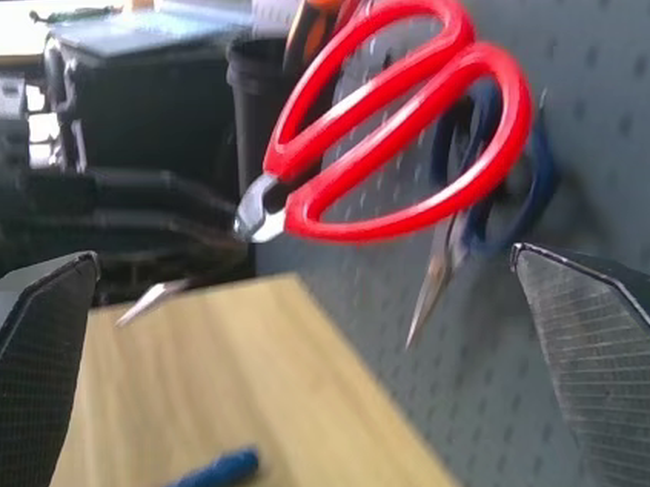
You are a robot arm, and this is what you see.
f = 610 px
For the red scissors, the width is 0.084 m.
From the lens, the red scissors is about 0.189 m away.
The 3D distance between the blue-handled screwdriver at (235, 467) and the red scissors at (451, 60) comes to 0.314 m.
